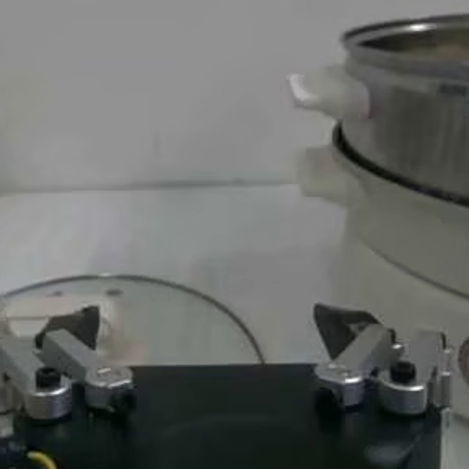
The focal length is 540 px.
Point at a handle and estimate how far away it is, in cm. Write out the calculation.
Pixel: (326, 92)
Opposite edges: (292, 92), (368, 92)
Size in the image = 368 - 292 = 76 px
Real size ≈ 4.7 cm
Distance from the camera = focal length · real size / size in the image = 540 · 4.7 / 76 = 33.4 cm
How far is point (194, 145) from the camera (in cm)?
70.6
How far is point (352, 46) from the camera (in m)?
0.34
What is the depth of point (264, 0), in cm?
63.1
